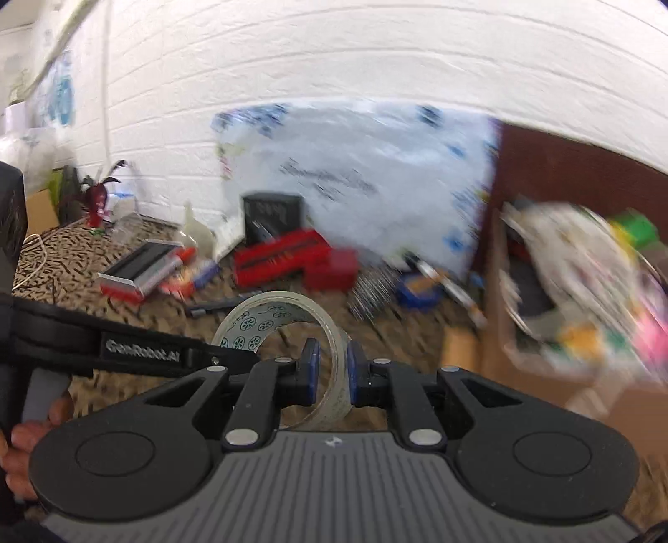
Depth of point (223,24) from the viewer, in mm?
434 millimetres
Depth of point (383,376) from the viewer, in mm?
94 millimetres
Depth of point (549,296) from the viewer, in mm?
191 millimetres
Depth of point (290,351) from the viewer, in mm?
319 millimetres
Depth of point (585,232) from the viewer, in mm?
167 millimetres
Depth of point (479,42) from the viewer, in mm?
308 millimetres
need distance point (278,176) to point (290,351)
Measure in mm.
322 millimetres
